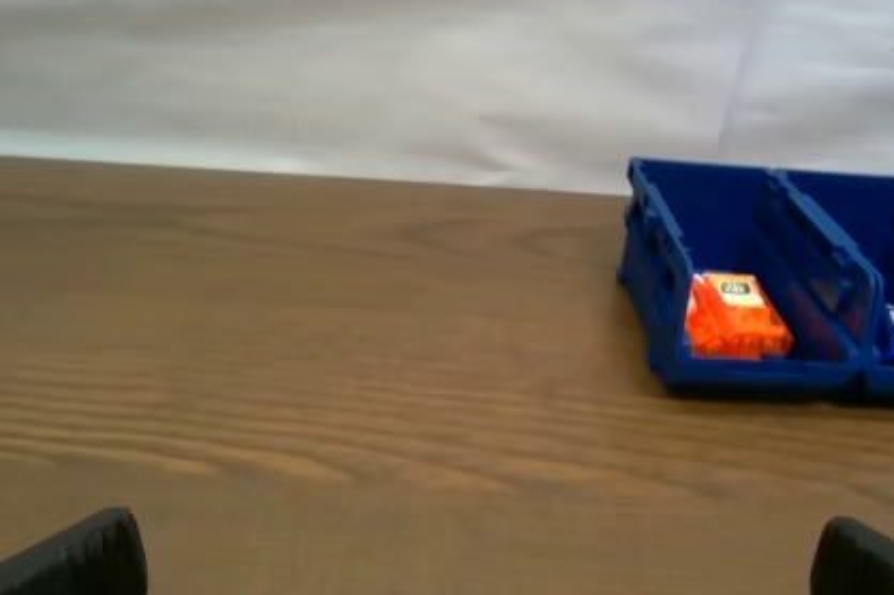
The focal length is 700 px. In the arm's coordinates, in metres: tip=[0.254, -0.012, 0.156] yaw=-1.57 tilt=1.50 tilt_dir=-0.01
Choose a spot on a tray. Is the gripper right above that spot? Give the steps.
Tray: pixel (865, 300)
Going straight down, the gripper lands: below the image
Gap right in the image ≈ 0.197 m
Gap up in the image ≈ 0.249 m
Image right, in the arm's axes = (cos(yaw), sin(yaw)) = (cos(-1.57), sin(-1.57)) = (0.001, -1.000)
Image up, in the arm's axes = (-sin(yaw), cos(yaw)) = (1.000, 0.001)
Move = gap right × image right + gap up × image up = 0.197 × (0.001, -1.000) + 0.249 × (1.000, 0.001) = (0.249, -0.197) m
Goal = tip + move = (0.254, -0.012) + (0.249, -0.197) = (0.503, -0.209) m
Length of the move = √(0.249² + (-0.197)²) = 0.318 m
Lined up (within 0.02 m)? 0.318 ≥ 0.02, so no
